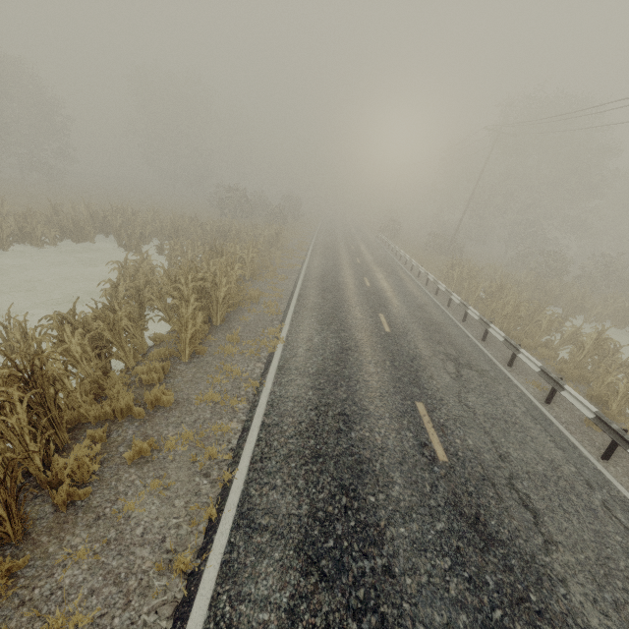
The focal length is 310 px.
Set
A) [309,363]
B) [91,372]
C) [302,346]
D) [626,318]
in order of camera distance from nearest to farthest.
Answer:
[91,372]
[309,363]
[302,346]
[626,318]

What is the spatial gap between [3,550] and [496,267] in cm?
2690

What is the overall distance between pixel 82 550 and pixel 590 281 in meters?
32.5

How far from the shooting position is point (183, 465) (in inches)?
209

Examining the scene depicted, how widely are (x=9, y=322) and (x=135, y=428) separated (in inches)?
182

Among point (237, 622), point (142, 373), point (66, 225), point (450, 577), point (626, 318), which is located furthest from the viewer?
point (626, 318)

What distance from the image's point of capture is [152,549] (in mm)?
4074

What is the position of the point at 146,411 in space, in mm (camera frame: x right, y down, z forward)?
(-3363, 1943, 6312)

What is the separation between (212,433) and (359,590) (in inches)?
138

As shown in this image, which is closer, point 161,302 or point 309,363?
point 309,363

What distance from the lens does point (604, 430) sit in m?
6.89

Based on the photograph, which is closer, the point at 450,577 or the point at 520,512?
the point at 450,577

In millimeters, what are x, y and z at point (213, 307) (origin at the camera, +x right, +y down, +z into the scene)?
(-3241, -237, 10117)

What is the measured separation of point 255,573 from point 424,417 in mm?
4605

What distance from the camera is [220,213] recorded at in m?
33.2

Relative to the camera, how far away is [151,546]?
4102 millimetres

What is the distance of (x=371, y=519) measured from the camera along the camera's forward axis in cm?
464

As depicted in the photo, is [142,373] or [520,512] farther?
[142,373]

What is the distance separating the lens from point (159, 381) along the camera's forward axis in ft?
23.6

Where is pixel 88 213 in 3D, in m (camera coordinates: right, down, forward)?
(-13.13, -5.87, 18.31)

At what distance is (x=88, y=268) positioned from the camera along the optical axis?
51.3 ft
